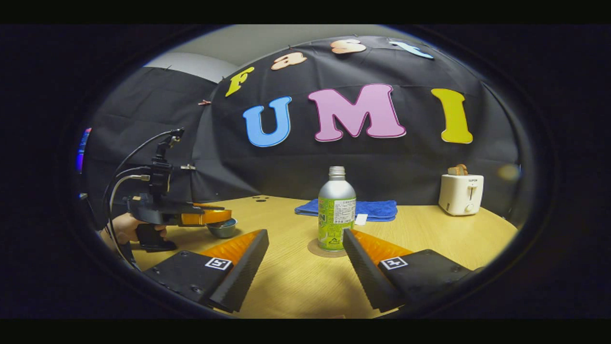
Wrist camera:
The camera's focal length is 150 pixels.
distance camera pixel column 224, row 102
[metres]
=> The z-distance from the camera to pixel column 224, row 102 is 0.655 metres.
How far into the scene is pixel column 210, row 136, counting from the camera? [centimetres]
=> The distance between the lens and pixel column 210, row 136 is 66.8 centimetres.
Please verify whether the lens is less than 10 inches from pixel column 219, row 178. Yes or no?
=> no
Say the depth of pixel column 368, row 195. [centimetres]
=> From the viewpoint of this photo, pixel column 368, row 195 is 57.8 centimetres away.
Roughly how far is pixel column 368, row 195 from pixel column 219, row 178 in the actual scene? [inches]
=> A string stretched from pixel column 368, row 195 to pixel column 219, row 178 would measure 31.0 inches.
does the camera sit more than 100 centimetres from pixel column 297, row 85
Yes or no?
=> no
